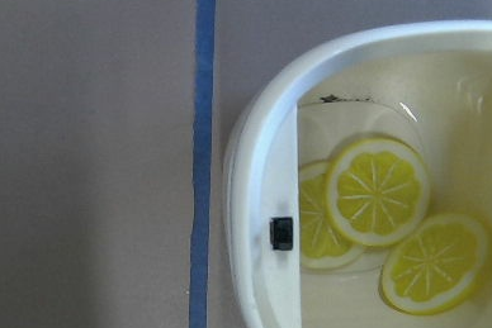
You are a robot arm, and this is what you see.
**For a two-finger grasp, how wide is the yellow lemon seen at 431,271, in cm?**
5.9

